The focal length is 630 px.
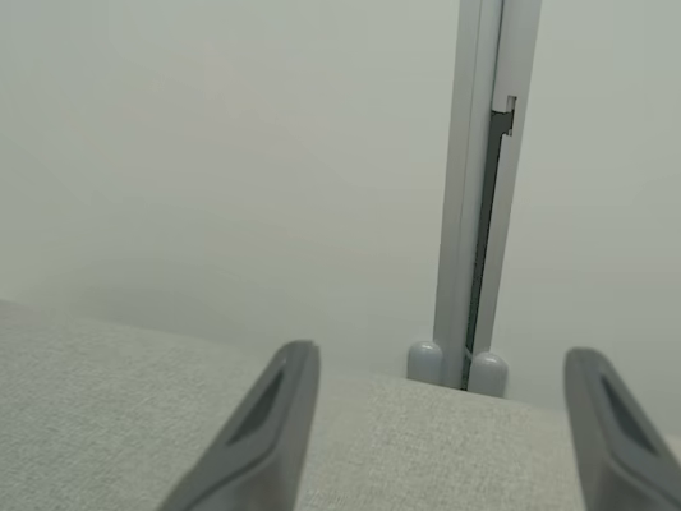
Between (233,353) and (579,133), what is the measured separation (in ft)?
1.132

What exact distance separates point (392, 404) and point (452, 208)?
301 millimetres

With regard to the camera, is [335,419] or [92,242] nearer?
[335,419]

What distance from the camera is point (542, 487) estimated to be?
0.898 ft

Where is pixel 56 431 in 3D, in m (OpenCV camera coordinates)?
(-0.136, 0.085, 0.318)

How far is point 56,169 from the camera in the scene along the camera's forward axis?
0.783 meters

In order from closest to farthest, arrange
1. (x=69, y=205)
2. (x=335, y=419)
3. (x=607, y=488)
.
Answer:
(x=607, y=488)
(x=335, y=419)
(x=69, y=205)

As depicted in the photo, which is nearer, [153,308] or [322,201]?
[322,201]

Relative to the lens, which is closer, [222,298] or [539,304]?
[539,304]

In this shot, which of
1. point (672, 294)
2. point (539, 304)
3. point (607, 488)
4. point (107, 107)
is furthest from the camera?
point (107, 107)

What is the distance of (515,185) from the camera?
0.575m

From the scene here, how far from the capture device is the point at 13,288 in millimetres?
879

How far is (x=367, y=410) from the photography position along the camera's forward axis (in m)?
0.341

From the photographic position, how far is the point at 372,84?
599 millimetres

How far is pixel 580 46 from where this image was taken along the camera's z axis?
1.686ft

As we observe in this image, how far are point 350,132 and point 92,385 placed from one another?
35.2 cm

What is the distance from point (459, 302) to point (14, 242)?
1.856 ft

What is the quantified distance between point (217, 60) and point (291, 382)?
0.604 m

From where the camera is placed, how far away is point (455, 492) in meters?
0.270

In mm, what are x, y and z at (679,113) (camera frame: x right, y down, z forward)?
(278, -120, 493)

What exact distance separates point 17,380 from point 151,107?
0.400 meters

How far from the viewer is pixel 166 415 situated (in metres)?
0.330

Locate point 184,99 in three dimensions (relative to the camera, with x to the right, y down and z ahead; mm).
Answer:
(-152, -155, 685)
